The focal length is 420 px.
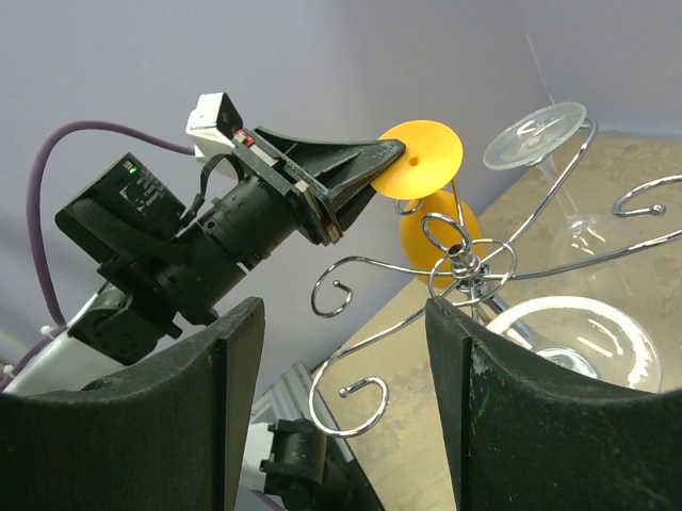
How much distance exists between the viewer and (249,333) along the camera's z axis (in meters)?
0.125

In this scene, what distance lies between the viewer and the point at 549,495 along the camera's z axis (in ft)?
0.214

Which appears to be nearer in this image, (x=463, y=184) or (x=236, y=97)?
(x=236, y=97)

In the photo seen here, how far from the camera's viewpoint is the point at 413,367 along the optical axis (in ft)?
2.160

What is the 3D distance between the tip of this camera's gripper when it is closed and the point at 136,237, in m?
0.188

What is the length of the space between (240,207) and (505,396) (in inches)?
10.27

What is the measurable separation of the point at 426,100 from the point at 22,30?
0.600m

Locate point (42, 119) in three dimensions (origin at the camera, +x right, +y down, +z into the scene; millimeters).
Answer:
(-421, -194, 568)

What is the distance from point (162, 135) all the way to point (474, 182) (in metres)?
0.579

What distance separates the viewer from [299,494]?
472mm

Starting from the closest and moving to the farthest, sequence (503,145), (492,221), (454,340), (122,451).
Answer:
(122,451)
(454,340)
(503,145)
(492,221)

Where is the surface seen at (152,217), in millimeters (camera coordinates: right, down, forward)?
(-132, -29, 281)

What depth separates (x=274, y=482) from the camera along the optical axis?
1.548 ft

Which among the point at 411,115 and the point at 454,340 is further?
the point at 411,115

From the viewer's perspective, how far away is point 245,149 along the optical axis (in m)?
0.314

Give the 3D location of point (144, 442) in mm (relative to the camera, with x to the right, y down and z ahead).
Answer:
(-30, 27, 62)

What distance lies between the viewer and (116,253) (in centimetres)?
27.7

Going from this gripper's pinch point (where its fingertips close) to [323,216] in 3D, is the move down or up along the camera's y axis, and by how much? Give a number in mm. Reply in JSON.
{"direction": "up", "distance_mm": 49}

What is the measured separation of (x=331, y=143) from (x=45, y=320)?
0.601 meters

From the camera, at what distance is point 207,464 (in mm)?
89

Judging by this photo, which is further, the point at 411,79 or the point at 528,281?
the point at 411,79

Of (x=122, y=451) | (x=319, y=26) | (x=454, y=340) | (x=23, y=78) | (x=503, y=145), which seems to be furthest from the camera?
(x=319, y=26)

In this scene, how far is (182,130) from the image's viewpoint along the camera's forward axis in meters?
0.628

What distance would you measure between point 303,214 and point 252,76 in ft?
1.402

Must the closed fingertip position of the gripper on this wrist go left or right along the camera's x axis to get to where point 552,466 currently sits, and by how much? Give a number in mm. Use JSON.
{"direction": "right", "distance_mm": 32}

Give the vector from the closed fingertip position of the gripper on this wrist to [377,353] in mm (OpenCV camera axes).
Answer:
(53, 146, 578)

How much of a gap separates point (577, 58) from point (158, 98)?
710 millimetres
